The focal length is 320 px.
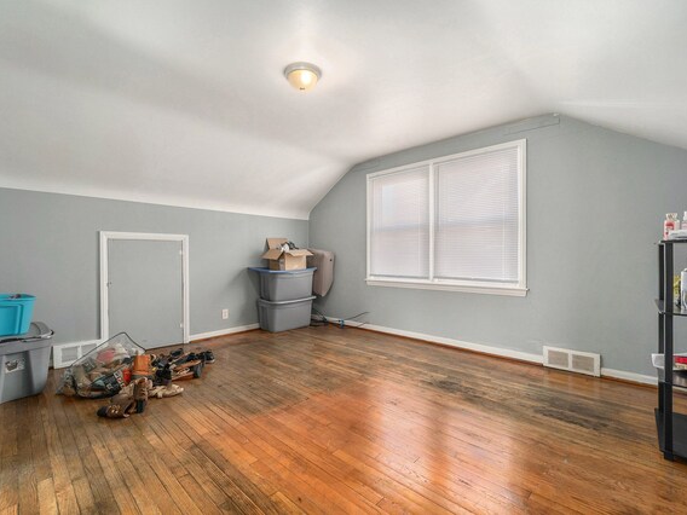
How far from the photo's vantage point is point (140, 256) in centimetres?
348

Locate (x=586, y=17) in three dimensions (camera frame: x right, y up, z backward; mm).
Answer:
(1186, 1181, -1629)

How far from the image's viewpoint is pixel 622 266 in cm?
280

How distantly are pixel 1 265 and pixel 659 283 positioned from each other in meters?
5.24

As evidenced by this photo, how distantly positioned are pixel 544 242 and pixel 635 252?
0.63 m

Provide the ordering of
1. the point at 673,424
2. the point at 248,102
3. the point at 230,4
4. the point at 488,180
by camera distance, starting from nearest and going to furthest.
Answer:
the point at 230,4, the point at 673,424, the point at 248,102, the point at 488,180

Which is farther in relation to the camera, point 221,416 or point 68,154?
point 68,154

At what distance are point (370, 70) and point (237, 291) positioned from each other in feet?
10.7

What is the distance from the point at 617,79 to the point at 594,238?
137cm

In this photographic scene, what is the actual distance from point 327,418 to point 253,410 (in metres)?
0.53

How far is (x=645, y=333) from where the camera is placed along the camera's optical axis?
271 cm

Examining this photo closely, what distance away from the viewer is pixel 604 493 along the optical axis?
58.2 inches

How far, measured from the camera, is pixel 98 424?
6.35 feet

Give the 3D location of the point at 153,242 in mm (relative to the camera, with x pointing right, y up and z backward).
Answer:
(-2239, 176, -3586)

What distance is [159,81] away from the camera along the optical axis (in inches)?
90.7

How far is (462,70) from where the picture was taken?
2.33 m

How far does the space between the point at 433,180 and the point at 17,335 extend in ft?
13.7

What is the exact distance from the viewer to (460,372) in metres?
2.96

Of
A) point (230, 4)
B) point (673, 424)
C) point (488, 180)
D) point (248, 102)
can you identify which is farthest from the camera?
point (488, 180)

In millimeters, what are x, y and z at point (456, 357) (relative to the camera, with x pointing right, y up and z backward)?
(1182, -1055, -3418)

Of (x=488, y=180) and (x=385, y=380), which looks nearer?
(x=385, y=380)

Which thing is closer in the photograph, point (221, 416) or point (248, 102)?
point (221, 416)

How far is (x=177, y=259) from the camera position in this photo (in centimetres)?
378
